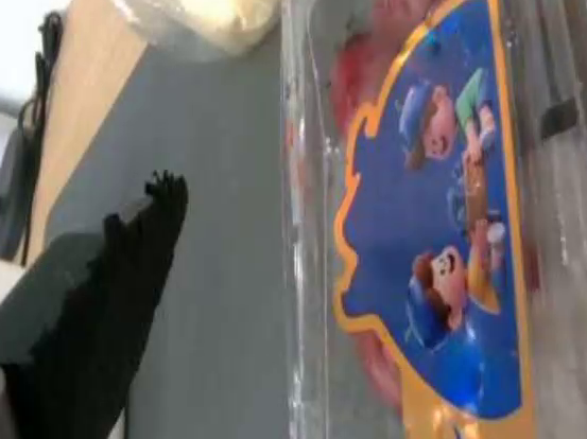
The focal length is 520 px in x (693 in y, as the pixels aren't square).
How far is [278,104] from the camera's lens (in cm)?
24.1

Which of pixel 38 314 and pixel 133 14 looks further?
pixel 133 14

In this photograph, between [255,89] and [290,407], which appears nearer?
[290,407]

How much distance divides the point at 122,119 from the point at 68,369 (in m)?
0.38

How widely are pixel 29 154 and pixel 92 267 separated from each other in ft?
2.43

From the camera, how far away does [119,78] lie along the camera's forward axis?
473 mm

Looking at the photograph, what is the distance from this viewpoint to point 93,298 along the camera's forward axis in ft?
0.29

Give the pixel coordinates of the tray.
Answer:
(485, 238)

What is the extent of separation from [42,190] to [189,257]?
45.4cm

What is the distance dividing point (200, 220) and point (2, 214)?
578mm

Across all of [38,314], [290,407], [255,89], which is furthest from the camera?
[255,89]

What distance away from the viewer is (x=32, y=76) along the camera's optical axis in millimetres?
882

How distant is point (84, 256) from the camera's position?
9.3 cm

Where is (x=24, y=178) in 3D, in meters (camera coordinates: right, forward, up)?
(-0.354, 0.739, 0.042)

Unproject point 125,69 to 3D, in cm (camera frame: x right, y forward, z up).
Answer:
(-14.2, 46.4, 9.8)

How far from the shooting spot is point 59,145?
63.9 cm

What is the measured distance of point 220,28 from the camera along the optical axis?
0.25 meters

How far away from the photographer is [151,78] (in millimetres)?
389
